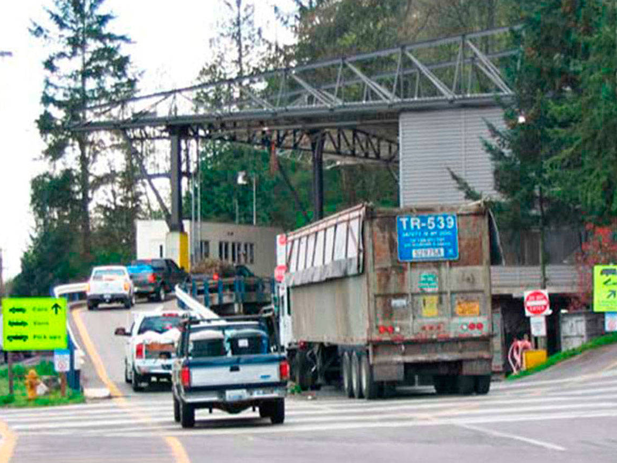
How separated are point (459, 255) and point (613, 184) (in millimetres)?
16608

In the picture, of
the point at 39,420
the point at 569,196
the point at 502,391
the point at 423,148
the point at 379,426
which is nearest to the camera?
the point at 379,426

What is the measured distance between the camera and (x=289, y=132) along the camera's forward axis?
74.6 metres

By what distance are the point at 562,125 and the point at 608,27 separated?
10131mm

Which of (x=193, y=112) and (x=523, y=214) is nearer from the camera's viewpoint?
(x=523, y=214)

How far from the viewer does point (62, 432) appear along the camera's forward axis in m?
23.9

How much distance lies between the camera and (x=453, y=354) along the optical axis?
30.9m

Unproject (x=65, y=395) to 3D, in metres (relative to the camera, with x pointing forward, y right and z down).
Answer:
(34.27, -5.36, 3.62)

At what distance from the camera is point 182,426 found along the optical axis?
81.2 ft

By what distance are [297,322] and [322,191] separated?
36911 mm

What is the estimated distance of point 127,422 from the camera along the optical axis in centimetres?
2634

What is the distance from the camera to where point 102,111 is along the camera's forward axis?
71.7 metres

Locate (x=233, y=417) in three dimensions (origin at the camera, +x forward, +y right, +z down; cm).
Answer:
(2711, -131, 326)

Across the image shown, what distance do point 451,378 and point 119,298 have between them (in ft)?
102

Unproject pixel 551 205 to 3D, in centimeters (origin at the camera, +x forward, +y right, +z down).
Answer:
(5539, 869, -93)

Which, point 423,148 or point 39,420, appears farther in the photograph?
point 423,148

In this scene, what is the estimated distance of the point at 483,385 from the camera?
3133cm

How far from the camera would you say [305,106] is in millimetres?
63942

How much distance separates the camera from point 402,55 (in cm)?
6069

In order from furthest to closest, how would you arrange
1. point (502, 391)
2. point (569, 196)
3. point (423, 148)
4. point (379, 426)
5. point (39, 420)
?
point (423, 148) → point (569, 196) → point (502, 391) → point (39, 420) → point (379, 426)

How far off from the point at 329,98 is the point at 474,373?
38265 mm

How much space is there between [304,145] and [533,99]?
2661 centimetres

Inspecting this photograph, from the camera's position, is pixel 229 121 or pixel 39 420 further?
pixel 229 121
